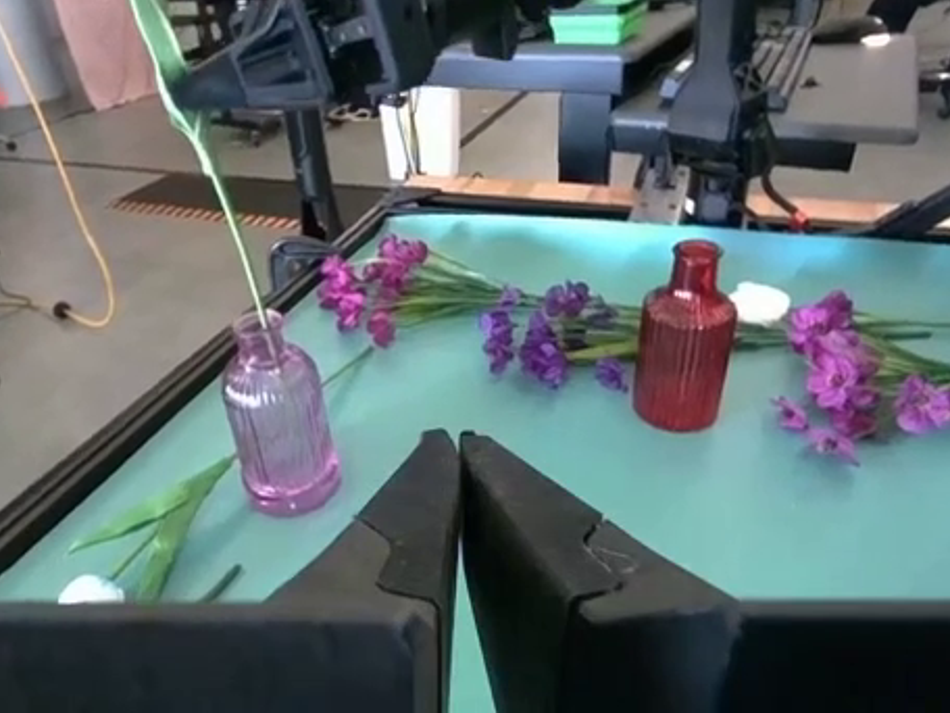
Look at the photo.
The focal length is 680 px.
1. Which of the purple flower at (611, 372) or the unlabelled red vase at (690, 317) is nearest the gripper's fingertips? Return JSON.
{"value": "unlabelled red vase"}
